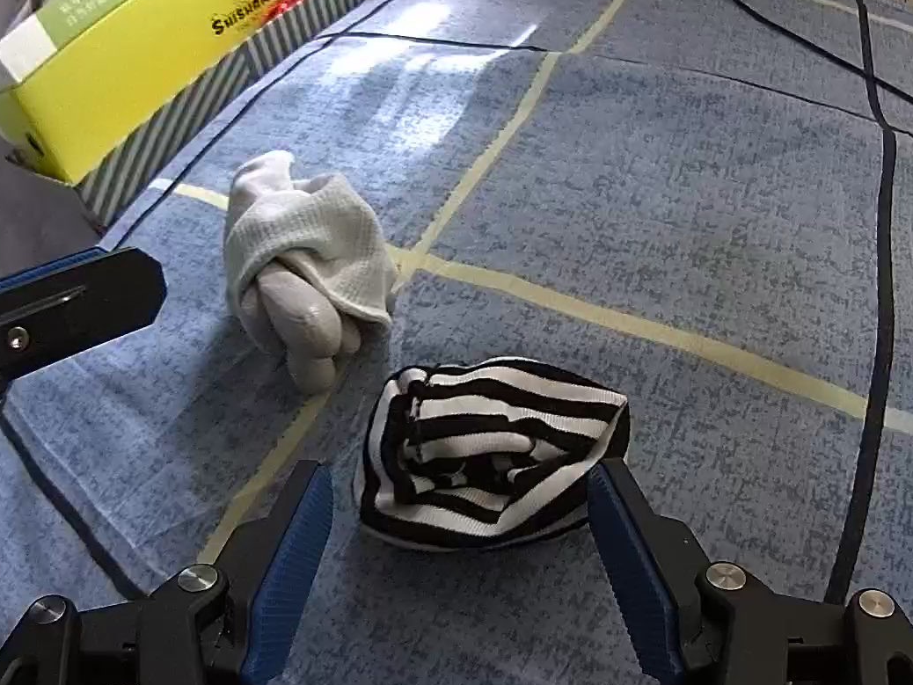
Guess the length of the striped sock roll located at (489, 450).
7.0 centimeters

